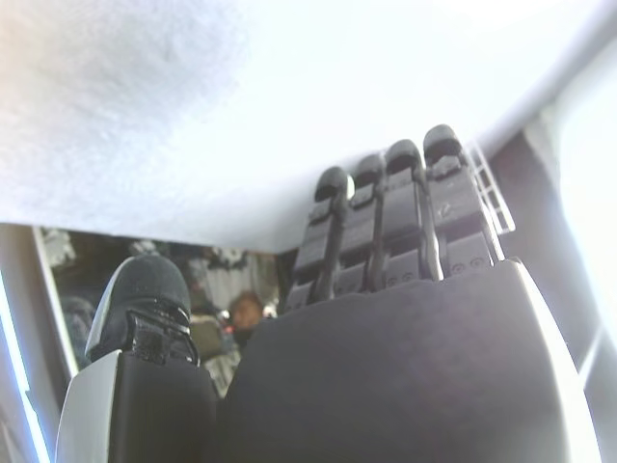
What's the distance from my viewpoint to the point at (x=416, y=19), in m?
=> About 0.215m
Distance between the point at (x=582, y=273) and the point at (x=416, y=19) please
(Unit: m)
=> About 0.587m
Tell me how far into the scene the point at (x=126, y=68) sits, measured from the camera. (Unit: m)
=> About 0.163m
the depth at the point at (x=174, y=28), in m?
=> About 0.152m
Hey, which is nearer the camera, the point at (x=582, y=273) or the point at (x=466, y=25)?
=> The point at (x=466, y=25)
